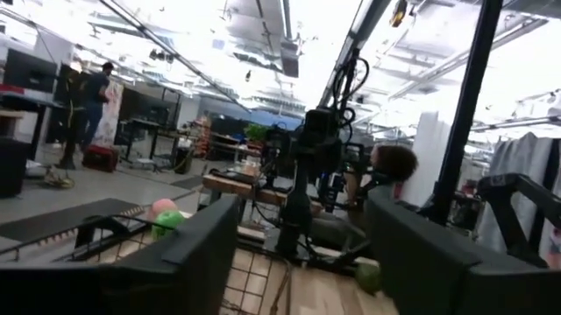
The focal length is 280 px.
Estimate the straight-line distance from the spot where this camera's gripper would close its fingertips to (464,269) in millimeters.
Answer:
59

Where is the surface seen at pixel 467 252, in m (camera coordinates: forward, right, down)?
(0.064, 0.042, 0.021)

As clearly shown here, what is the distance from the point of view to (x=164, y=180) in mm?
5087

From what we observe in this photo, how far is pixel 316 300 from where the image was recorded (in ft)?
1.954

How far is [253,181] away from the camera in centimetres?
200.4

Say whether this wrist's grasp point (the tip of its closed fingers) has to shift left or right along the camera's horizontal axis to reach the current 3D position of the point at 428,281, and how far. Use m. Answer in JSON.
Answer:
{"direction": "right", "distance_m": 0.026}

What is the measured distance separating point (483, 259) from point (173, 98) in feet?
20.472

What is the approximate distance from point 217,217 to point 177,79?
6.283 m

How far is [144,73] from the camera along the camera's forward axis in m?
5.720

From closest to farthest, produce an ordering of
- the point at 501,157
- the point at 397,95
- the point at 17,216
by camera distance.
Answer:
the point at 17,216, the point at 501,157, the point at 397,95

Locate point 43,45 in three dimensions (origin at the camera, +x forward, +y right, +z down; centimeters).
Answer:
(445.3, -378.7, -182.3)

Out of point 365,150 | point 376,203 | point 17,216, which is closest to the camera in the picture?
point 376,203

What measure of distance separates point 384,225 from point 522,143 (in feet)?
11.099

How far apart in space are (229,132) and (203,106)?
0.762 meters

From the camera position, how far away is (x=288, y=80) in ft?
18.910

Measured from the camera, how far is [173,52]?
18.431 feet

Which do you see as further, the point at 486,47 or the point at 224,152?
the point at 224,152

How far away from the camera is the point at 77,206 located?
3.079m

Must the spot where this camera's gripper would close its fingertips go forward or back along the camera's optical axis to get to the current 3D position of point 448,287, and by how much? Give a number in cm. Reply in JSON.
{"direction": "back", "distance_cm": 4.8}

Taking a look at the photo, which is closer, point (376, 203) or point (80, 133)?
point (376, 203)

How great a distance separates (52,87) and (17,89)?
0.328 metres

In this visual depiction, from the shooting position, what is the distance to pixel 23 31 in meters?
4.253

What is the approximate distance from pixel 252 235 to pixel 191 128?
525.1 centimetres

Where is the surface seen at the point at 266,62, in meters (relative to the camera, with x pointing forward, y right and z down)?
(5.701, -0.327, -1.959)

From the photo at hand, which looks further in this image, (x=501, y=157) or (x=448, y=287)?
(x=501, y=157)

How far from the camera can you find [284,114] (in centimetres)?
579.9

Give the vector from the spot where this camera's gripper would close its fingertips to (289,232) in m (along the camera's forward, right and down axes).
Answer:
(0.664, 0.010, 0.178)
